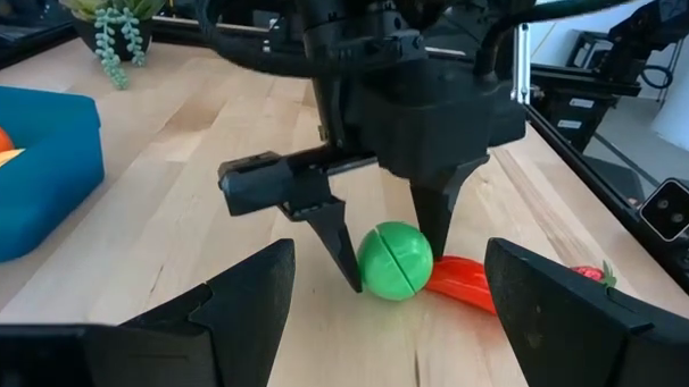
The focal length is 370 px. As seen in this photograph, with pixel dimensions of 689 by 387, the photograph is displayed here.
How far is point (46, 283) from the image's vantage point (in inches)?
8.84

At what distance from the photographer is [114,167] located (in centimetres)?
32.7

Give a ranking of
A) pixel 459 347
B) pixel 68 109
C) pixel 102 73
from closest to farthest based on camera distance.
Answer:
1. pixel 459 347
2. pixel 68 109
3. pixel 102 73

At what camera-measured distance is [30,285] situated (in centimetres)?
22.2

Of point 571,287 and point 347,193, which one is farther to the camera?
point 347,193

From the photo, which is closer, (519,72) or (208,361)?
(208,361)

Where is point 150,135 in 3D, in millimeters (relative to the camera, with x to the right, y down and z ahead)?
(-197, -59, 377)

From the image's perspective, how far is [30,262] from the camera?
0.235 m

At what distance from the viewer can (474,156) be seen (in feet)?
0.515

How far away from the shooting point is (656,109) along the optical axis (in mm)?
2828

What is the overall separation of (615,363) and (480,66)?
122 mm

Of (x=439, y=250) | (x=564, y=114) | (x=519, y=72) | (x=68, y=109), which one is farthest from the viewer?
(x=564, y=114)

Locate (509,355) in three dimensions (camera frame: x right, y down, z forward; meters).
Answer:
(0.100, 0.098, 0.218)

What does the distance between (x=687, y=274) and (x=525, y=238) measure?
0.123 m

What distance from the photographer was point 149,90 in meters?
0.465

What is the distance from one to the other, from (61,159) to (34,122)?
0.256 ft

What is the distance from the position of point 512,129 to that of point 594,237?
0.613 ft

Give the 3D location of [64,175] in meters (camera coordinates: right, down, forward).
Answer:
(-0.198, -0.013, 0.261)

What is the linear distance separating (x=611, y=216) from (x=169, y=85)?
0.532 meters

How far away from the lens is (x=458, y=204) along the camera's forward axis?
340 mm

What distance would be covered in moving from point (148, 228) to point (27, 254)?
2.79 inches

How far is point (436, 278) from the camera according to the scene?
0.246m

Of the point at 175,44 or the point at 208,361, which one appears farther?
the point at 175,44
